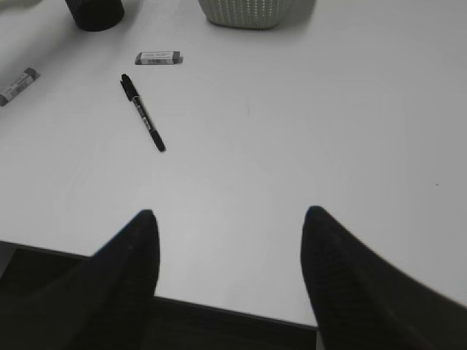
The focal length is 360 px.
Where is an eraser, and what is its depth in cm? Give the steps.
Pixel: (161, 57)
Edges: (136, 57), (179, 57)
Apparent span = 179 − 136 = 43 px
Actual span ≈ 6.0 cm
Depth = focal length × actual span ÷ apparent span = 360 × 6.0 ÷ 43 = 50.2 cm
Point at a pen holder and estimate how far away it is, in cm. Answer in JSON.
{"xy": [93, 14], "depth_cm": 52.6}
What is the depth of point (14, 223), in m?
0.375
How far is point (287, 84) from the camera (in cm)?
46.3
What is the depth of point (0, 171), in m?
0.412
